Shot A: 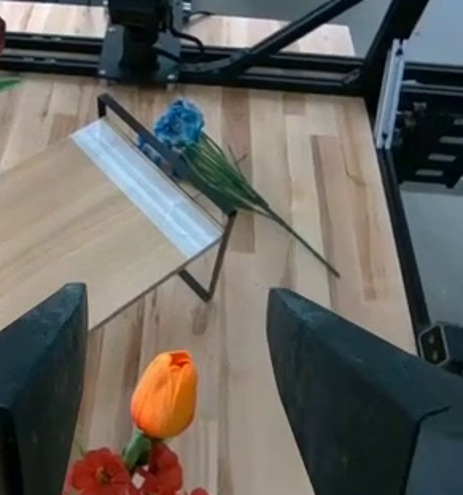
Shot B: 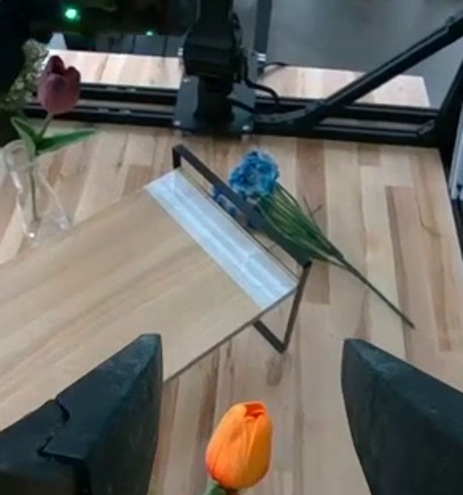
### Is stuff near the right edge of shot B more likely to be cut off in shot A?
no

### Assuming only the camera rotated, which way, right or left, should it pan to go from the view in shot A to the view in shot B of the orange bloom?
left

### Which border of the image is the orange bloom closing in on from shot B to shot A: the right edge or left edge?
left edge

